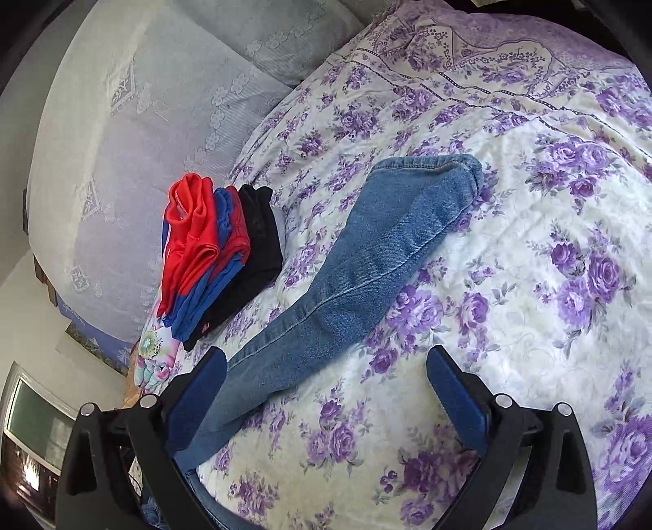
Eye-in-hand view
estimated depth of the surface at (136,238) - 706 mm
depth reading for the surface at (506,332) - 91 mm
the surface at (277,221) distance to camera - 415 mm
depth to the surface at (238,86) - 424 mm
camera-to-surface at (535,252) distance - 94 mm
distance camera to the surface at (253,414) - 203 mm
